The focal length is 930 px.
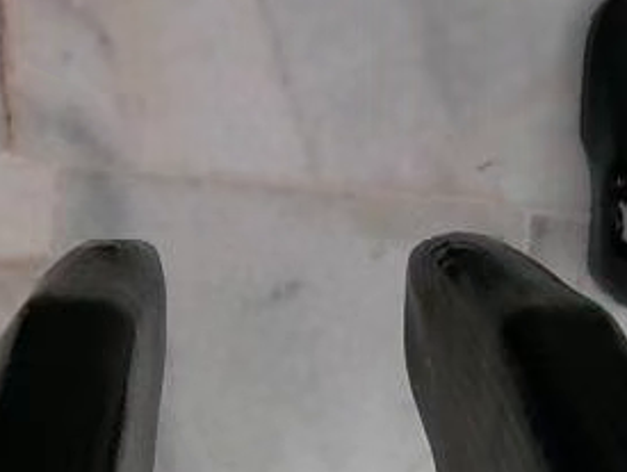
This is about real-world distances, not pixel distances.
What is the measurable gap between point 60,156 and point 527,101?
34.3cm

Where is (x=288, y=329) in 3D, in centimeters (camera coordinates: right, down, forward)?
(-2.0, 6.7, 67.7)

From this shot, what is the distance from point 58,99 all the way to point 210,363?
23.2 cm

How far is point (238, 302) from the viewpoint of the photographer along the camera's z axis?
26.82 inches

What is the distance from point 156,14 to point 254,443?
1.067 feet

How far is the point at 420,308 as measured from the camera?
0.101m

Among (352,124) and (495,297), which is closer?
(495,297)

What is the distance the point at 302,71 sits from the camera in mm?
645

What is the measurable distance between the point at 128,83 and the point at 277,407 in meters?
0.263

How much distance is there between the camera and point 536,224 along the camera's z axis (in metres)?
0.634

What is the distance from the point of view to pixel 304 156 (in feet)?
2.146

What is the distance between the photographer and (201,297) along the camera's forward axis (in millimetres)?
687

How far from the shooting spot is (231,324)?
685 millimetres

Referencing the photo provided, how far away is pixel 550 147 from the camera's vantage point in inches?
24.56

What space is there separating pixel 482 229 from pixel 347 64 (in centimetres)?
14.4

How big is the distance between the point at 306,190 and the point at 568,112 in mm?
182

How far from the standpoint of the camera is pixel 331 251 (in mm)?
661

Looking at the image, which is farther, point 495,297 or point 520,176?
point 520,176

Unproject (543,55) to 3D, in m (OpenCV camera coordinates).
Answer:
(0.148, -0.118, 0.615)

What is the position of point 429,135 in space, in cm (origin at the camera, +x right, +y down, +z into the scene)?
(7.7, -6.9, 63.6)
